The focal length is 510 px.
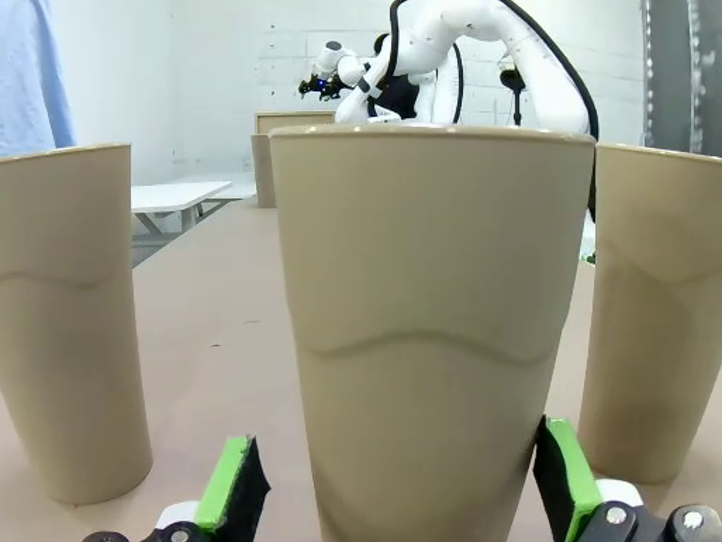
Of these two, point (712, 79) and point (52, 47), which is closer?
point (52, 47)

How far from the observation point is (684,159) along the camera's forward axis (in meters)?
0.168

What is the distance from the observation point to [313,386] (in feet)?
0.394

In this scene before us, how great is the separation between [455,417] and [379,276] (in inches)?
1.43

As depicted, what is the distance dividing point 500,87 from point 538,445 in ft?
12.152

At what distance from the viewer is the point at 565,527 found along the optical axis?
0.322ft

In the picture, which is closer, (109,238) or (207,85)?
(109,238)

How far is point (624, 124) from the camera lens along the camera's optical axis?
3.766 m

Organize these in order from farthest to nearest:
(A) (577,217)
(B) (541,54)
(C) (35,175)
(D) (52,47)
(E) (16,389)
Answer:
1. (B) (541,54)
2. (D) (52,47)
3. (E) (16,389)
4. (C) (35,175)
5. (A) (577,217)

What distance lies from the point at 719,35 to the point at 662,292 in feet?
12.681

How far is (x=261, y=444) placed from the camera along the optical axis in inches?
10.08

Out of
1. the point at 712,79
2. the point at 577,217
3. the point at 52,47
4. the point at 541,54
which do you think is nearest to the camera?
the point at 577,217

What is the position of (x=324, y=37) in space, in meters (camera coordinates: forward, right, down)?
(3.447, -0.256, -1.699)

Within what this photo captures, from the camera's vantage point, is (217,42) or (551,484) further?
(217,42)

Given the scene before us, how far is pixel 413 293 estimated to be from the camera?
95 millimetres

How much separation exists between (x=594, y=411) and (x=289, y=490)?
15.2cm

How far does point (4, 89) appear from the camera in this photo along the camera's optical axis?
0.577 metres

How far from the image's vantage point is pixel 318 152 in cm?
9.2

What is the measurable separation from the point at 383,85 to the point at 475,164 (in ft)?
4.113

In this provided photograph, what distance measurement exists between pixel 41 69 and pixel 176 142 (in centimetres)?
294.8

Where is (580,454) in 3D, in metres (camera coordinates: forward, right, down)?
(0.111, 0.054, 0.044)

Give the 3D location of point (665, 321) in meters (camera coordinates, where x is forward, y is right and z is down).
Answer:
(0.191, 0.130, 0.020)

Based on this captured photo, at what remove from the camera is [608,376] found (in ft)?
0.710
